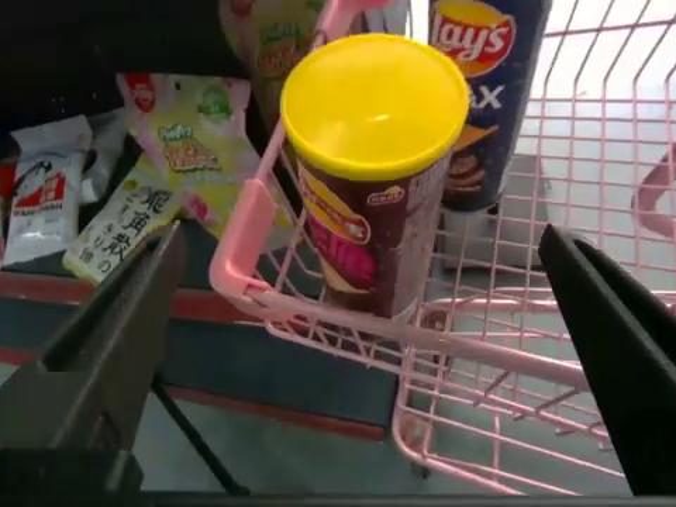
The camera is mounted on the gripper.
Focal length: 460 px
Let me know the depth of the spot at pixel (292, 478). Tell me briefly.
=> Close to 89.0cm.
Let me know the depth of the spot at pixel (296, 311). Tell me briefly.
=> Close to 23.7cm.
Let me know the depth of the spot at pixel (675, 395). Tell me briefly.
=> Close to 7.4cm.
Let me know the depth of the spot at pixel (351, 300). Tell me briefly.
=> Close to 26.4cm.
Let me know the depth of the spot at pixel (479, 199). Tell me briefly.
=> Close to 36.9cm.
Let me know the depth of the spot at pixel (45, 100). Tell me briefly.
=> Close to 76.3cm.
The spot at pixel (45, 100) and the spot at pixel (478, 85): distance? Tell me briefly.
=> Best guess: 77.5cm.
For the log: distance between the spot at pixel (292, 478) and the spot at pixel (675, 395)? Answer in a sentence.
=> It comes to 92.6cm.
